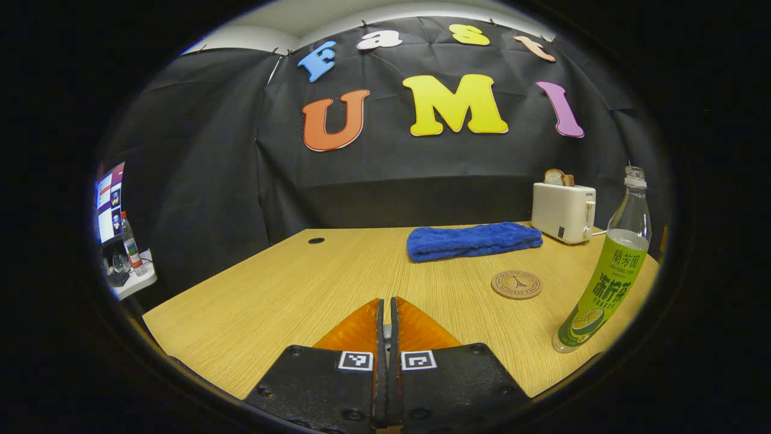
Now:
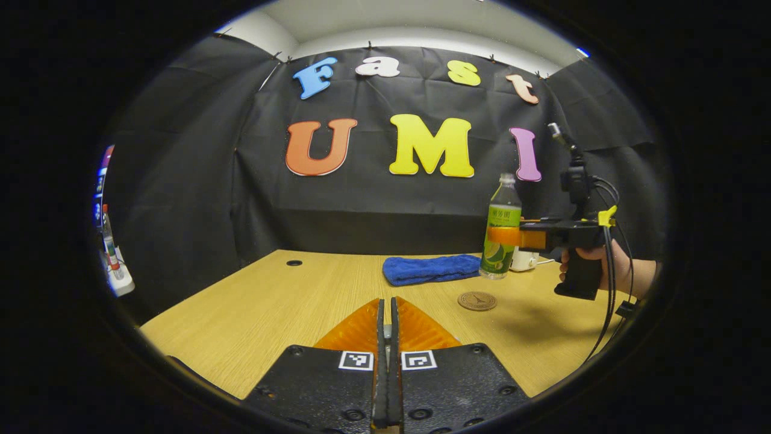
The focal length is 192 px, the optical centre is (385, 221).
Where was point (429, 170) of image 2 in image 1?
[455, 128]
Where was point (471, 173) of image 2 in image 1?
[505, 129]
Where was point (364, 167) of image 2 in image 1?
[383, 133]
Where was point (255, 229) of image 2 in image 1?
[284, 212]
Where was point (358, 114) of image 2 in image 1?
[369, 84]
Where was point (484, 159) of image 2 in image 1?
[516, 113]
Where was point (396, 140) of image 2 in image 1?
[412, 102]
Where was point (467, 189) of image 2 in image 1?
[503, 146]
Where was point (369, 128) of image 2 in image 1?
[382, 95]
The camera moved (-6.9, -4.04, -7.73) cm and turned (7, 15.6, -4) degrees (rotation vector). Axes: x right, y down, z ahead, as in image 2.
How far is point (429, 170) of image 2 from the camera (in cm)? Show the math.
In image 1: (455, 128)
Lens distortion: too large to triangulate
Depth ≈ 67.0 cm
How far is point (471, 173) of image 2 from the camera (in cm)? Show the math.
In image 1: (505, 129)
Lens distortion: too large to triangulate
Depth ≈ 66.6 cm
